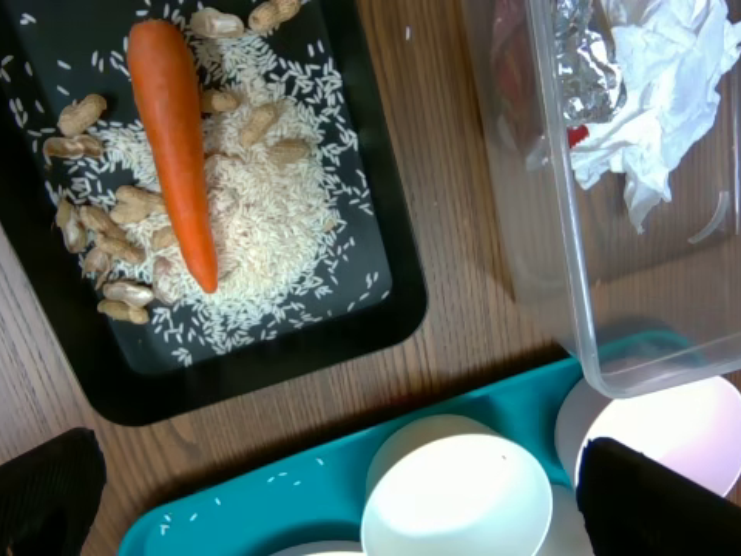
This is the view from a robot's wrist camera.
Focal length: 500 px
- the carrot left or right of hand: Left
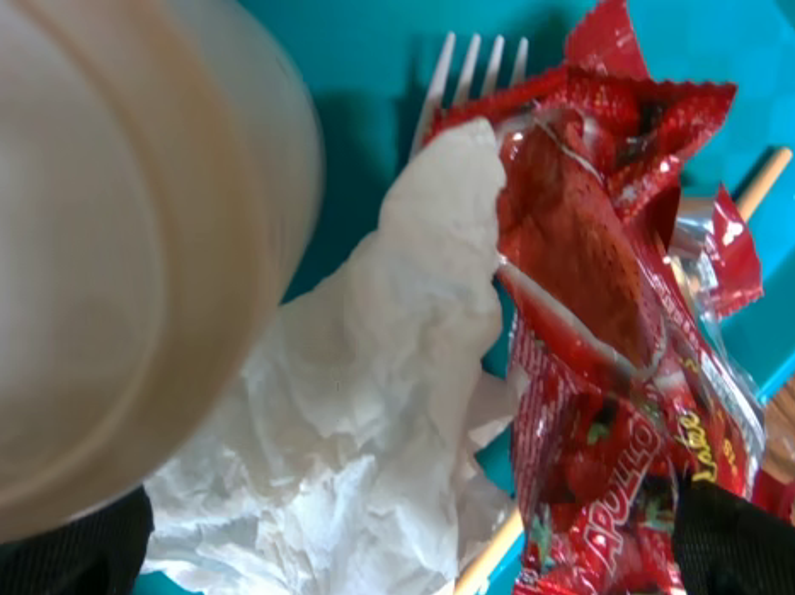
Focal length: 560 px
- the white bowl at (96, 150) left or right of hand: Left
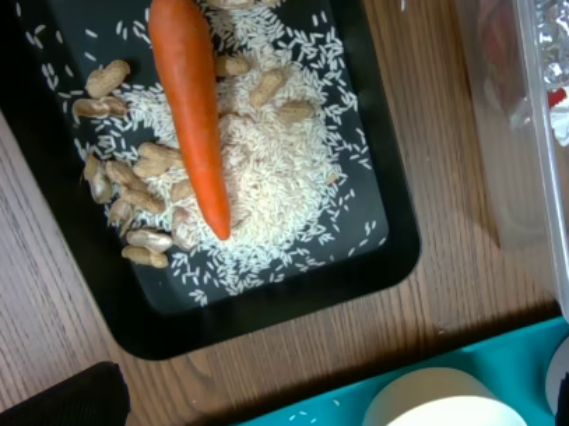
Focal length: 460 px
- the carrot left or right of hand: Left
